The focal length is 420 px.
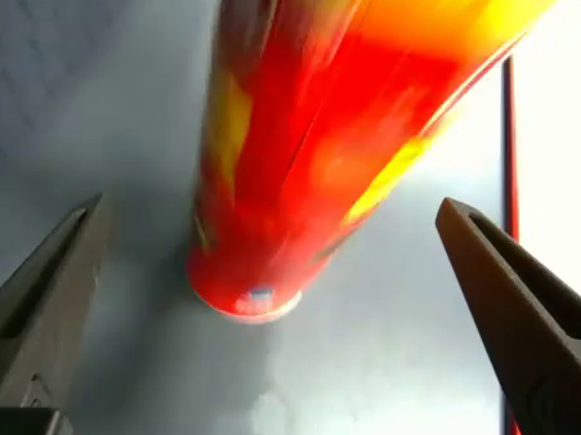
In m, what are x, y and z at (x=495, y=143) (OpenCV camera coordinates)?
(0.142, -0.051, 0.311)

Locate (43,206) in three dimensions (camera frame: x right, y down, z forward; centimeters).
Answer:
(-13.0, -0.6, 21.0)

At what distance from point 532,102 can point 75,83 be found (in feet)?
1.144

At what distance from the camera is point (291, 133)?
9.1cm

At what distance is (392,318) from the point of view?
0.226 m

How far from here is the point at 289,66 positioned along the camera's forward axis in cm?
7.8

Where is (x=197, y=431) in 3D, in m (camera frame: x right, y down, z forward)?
(-0.040, 0.094, 0.178)

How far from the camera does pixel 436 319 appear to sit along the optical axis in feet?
0.759

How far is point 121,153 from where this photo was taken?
238 millimetres

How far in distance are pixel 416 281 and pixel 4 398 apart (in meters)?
0.212

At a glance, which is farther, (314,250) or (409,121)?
(314,250)

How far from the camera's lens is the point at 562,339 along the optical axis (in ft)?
0.268

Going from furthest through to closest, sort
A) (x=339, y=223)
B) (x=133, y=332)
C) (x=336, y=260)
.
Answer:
1. (x=336, y=260)
2. (x=133, y=332)
3. (x=339, y=223)

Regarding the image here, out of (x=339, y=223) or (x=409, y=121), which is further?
(x=339, y=223)

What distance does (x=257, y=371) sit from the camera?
197 millimetres

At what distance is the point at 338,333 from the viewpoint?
21.5 cm

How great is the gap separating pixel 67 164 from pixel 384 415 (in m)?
0.211

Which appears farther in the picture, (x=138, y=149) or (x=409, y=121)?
(x=138, y=149)

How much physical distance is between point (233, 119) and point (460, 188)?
0.220m

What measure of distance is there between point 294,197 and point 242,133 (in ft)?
0.071

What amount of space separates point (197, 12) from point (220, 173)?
0.250m

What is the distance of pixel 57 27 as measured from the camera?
0.759ft

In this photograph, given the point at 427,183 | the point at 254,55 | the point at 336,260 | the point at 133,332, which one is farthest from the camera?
the point at 427,183
